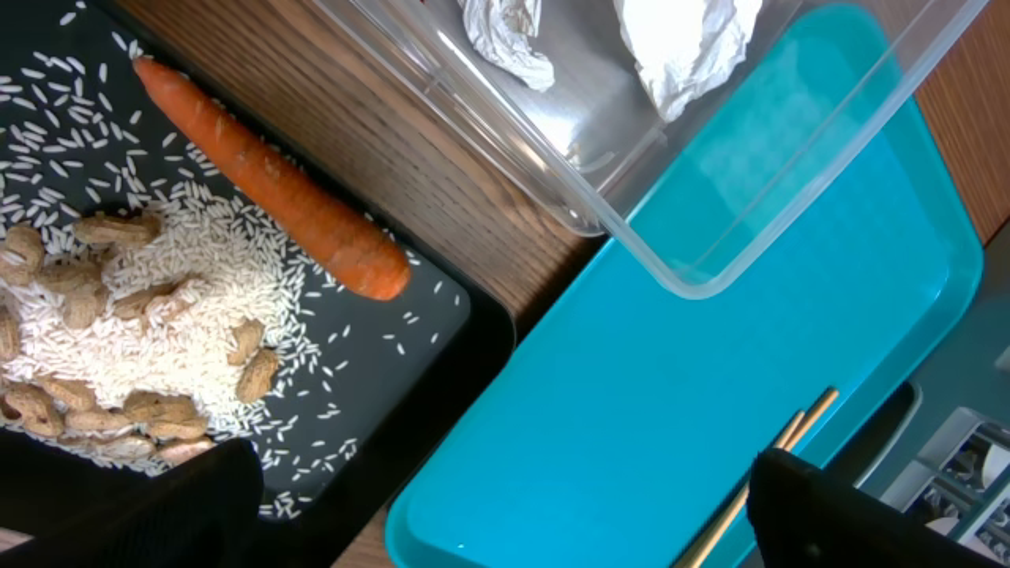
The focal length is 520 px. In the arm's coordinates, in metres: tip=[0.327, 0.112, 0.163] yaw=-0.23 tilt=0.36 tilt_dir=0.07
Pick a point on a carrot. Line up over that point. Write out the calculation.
Carrot: at (338, 237)
Spot straight below the gripper: (393, 256)
Gap right in the picture ≈ -0.022 m
Gap up in the picture ≈ 0.009 m
Picture right, in the arm's axes = (cos(yaw), sin(yaw)) = (cos(-0.23), sin(-0.23)) = (0.974, -0.228)
Picture up, in the arm's axes = (-sin(yaw), cos(yaw)) = (0.228, 0.974)
Move = gap right × picture right + gap up × picture up = -0.022 × (0.974, -0.228) + 0.009 × (0.228, 0.974) = (-0.019, 0.014) m
Goal = tip + move = (0.327, 0.112) + (-0.019, 0.014) = (0.308, 0.126) m
Length of the move = √((-0.019)² + 0.014²) = 0.024 m
Lined up to begin with (within 0.02 m)? 0.024 ≥ 0.02, so no
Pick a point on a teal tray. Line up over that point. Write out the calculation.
Teal tray: at (584, 472)
Spot straight below the gripper: (393, 256)
Gap right in the picture ≈ 0.119 m
Gap up in the picture ≈ -0.169 m
Picture right, in the arm's axes = (cos(yaw), sin(yaw)) = (cos(-0.23), sin(-0.23)) = (0.974, -0.228)
Picture up, in the arm's axes = (-sin(yaw), cos(yaw)) = (0.228, 0.974)
Move = gap right × picture right + gap up × picture up = 0.119 × (0.974, -0.228) + (-0.169) × (0.228, 0.974) = (0.077, -0.192) m
Goal = tip + move = (0.327, 0.112) + (0.077, -0.192) = (0.404, -0.080) m
Length of the move = √(0.077² + (-0.192)²) = 0.207 m
Lined up to begin with (within 0.02 m)? 0.207 ≥ 0.02, so no
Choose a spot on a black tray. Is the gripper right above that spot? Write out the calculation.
Black tray: at (303, 541)
Spot straight below the gripper: (393, 256)
Gap right in the picture ≈ -0.056 m
Gap up in the picture ≈ -0.157 m
Picture right, in the arm's axes = (cos(yaw), sin(yaw)) = (cos(-0.23), sin(-0.23)) = (0.974, -0.228)
Picture up, in the arm's axes = (-sin(yaw), cos(yaw)) = (0.228, 0.974)
Move = gap right × picture right + gap up × picture up = -0.056 × (0.974, -0.228) + (-0.157) × (0.228, 0.974) = (-0.090, -0.140) m
Goal = tip + move = (0.327, 0.112) + (-0.090, -0.140) = (0.237, -0.028) m
Length of the move = √((-0.090)² + (-0.140)²) = 0.166 m
Lined up (within 0.02 m)? 0.166 ≥ 0.02, so no
